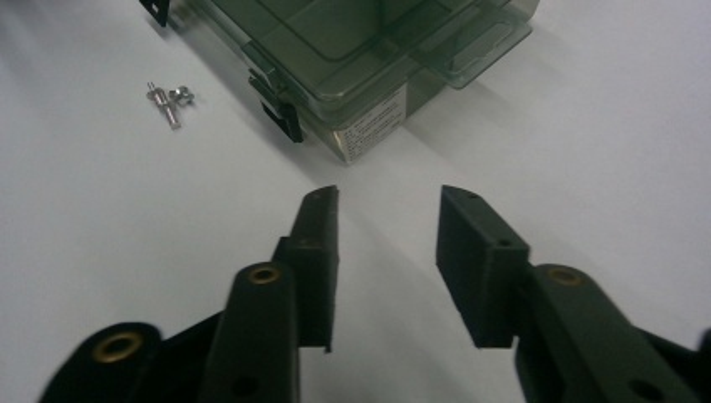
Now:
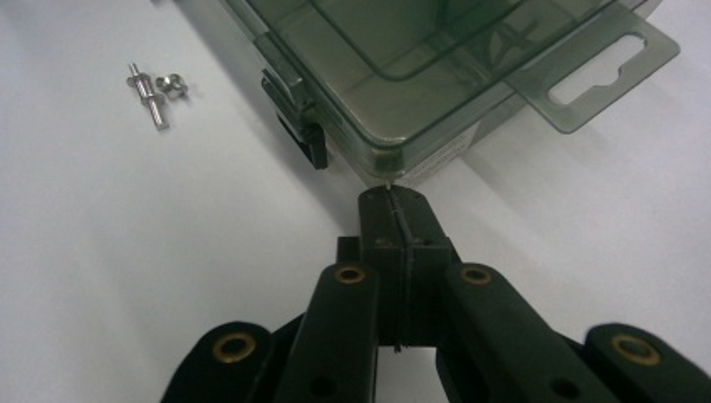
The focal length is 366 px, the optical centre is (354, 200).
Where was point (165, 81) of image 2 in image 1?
[176, 92]
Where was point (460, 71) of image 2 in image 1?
[380, 52]
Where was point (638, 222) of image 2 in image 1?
[534, 157]
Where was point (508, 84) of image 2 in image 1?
[413, 58]
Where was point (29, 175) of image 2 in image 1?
[74, 171]
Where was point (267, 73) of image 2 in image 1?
[252, 71]
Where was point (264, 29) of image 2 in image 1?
[247, 39]
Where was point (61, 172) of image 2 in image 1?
[98, 166]
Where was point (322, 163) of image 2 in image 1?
[298, 136]
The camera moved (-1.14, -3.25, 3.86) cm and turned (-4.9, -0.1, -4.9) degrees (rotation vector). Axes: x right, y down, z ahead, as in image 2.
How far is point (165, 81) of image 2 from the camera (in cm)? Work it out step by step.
Match in image 1: (176, 92)
Lens distortion: small
Without the rotation = (176, 92) rotated by (4.9, 0.1, 4.9) degrees = (183, 42)
Shift in y = 42 - 81 = -39 px
Pixels from centre = 42 - 200 = -158 px
Depth = (focal length · move down - pixels from centre · move ahead) / shift = (366 · (-3.25) - (-158) · 3.86) / (-39) = (-1189.5 - (-609.88)) / (-39) = -579.62 / (-39) = 14.9 cm
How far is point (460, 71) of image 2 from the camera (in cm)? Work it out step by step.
Match in image 1: (380, 52)
Lens distortion: small
Without the rotation = (380, 52) rotated by (4.9, 0.1, 4.9) degrees = (396, 17)
Shift in x = 396 - 460 = -64 px
Pixels from centre = 396 - 354 = 42 px
Depth = (focal length · move right - pixels from centre · move ahead) / shift = (366 · (-1.14) - 42 · 3.86) / (-64) = (-417.24 - 162.12) / (-64) = -579.36 / (-64) = 9.1 cm
